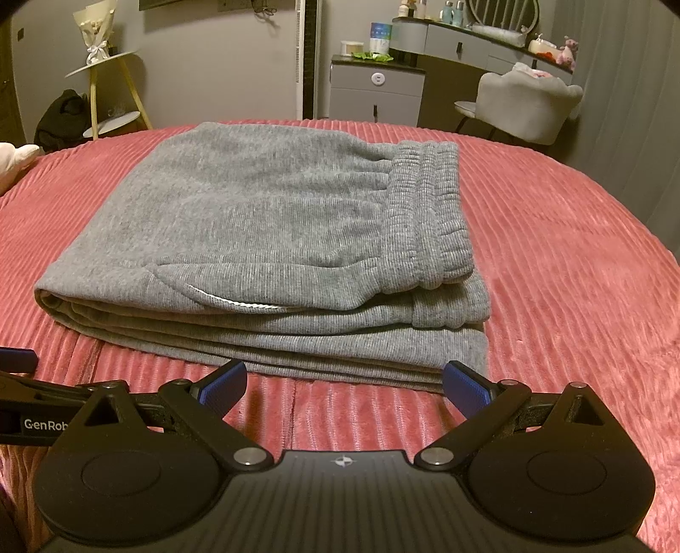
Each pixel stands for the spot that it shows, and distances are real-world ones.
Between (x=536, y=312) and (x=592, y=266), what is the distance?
132mm

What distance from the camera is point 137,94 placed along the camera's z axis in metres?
1.39

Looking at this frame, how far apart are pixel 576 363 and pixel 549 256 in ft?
0.41

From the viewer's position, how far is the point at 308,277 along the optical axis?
16.6 cm

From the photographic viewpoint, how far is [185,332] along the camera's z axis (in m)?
0.17

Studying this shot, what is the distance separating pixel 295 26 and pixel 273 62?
0.26m

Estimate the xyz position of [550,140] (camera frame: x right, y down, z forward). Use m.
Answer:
(0.979, -0.717, 1.186)

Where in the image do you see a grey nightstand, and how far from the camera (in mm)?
[376, 92], 1221 mm

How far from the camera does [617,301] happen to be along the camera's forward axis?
0.24 meters

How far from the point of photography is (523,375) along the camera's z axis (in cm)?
19.2

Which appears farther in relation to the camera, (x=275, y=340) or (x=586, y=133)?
(x=586, y=133)

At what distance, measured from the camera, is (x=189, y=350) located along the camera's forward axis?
18.4 cm

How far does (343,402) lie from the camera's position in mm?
179

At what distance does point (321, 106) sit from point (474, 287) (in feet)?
4.97

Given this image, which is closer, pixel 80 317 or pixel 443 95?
pixel 80 317

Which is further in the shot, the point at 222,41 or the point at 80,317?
the point at 222,41

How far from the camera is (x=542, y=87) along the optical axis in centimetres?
91.1

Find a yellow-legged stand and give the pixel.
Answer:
(93, 101)

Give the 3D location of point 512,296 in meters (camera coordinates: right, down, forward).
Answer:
(0.136, 0.006, 0.238)

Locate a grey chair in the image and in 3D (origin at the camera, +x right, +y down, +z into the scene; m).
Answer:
(525, 106), at (0.752, -0.768, 1.028)
